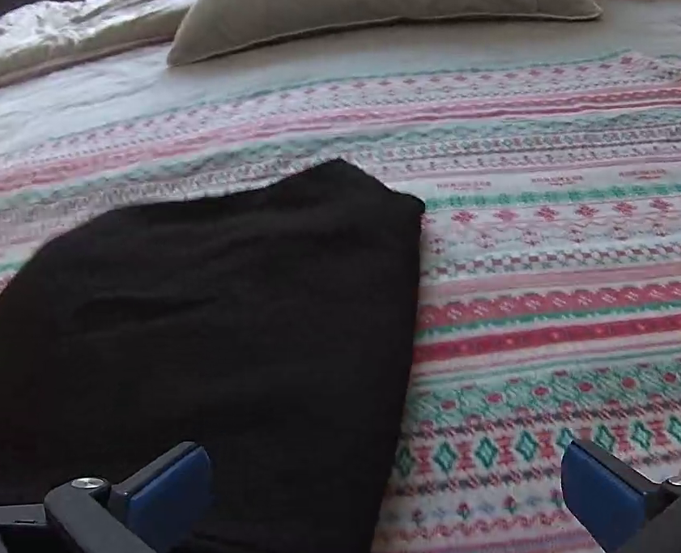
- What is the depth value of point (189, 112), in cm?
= 67.2
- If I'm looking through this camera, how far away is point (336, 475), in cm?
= 24.5
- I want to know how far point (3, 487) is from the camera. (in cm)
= 23.0
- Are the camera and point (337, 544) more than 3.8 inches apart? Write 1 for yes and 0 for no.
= 1
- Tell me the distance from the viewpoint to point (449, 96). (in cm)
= 57.9
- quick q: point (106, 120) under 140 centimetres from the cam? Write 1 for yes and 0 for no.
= 1
